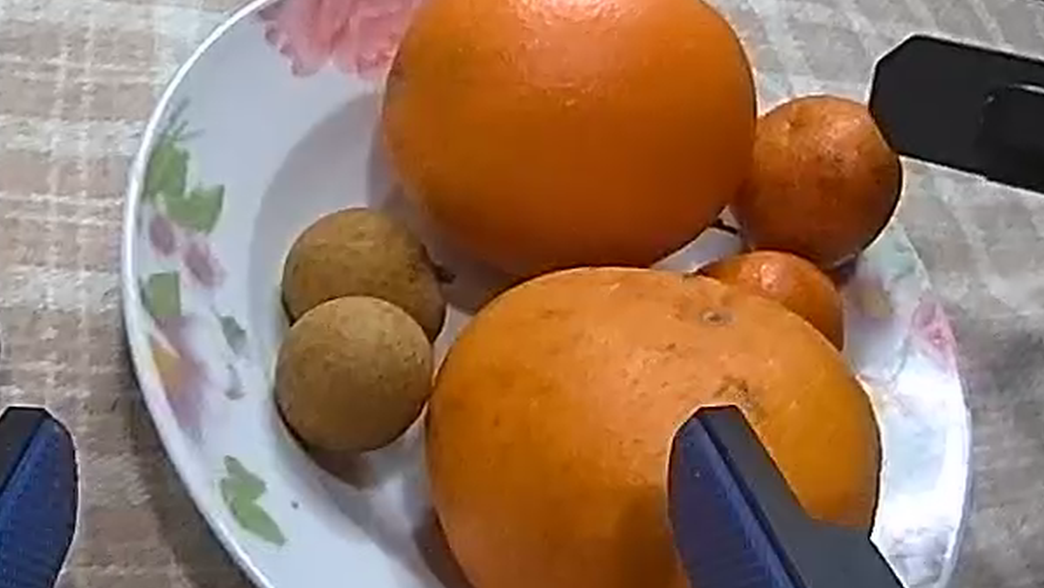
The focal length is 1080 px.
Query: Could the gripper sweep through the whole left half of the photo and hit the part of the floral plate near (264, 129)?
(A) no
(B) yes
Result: B
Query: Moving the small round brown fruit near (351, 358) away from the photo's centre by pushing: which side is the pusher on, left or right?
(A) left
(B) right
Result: B
